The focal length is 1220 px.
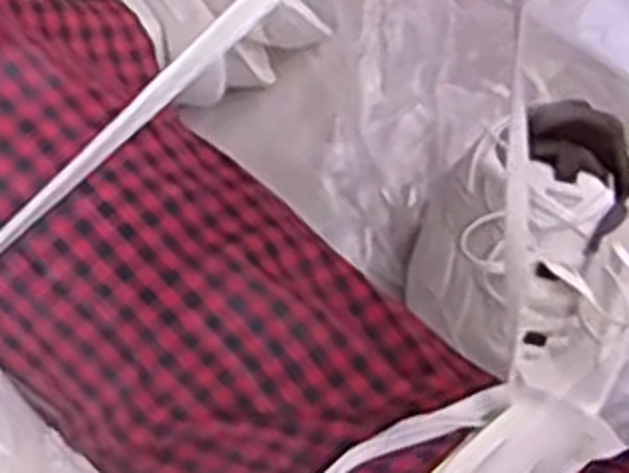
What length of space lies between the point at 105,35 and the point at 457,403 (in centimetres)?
20.3

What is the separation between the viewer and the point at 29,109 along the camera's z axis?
43.0cm

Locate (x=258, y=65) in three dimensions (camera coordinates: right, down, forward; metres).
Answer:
(-0.042, -0.128, 0.909)

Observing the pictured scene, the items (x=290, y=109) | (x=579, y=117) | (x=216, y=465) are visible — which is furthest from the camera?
(x=290, y=109)

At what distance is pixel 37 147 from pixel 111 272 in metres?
0.05

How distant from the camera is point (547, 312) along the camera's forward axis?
774mm

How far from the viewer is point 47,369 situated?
43.1cm

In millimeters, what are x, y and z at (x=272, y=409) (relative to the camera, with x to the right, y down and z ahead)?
(-14, 60, 422)

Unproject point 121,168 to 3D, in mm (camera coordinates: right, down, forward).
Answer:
(-68, -24, 433)

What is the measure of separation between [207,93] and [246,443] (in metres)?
0.51

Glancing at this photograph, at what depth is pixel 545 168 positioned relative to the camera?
78.0 centimetres

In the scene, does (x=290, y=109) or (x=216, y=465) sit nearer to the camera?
(x=216, y=465)

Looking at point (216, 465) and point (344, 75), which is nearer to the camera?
point (216, 465)

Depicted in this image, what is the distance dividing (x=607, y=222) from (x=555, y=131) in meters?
0.08

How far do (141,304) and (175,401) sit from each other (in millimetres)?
35

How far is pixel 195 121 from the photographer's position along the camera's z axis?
908 millimetres

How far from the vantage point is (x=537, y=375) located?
2.565 ft

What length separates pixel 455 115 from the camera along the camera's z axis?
907 millimetres

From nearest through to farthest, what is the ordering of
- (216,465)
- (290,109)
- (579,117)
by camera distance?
1. (216,465)
2. (579,117)
3. (290,109)

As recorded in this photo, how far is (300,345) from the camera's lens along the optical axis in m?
0.42

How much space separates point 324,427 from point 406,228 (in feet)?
1.55

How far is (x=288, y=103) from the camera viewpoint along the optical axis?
0.92 m
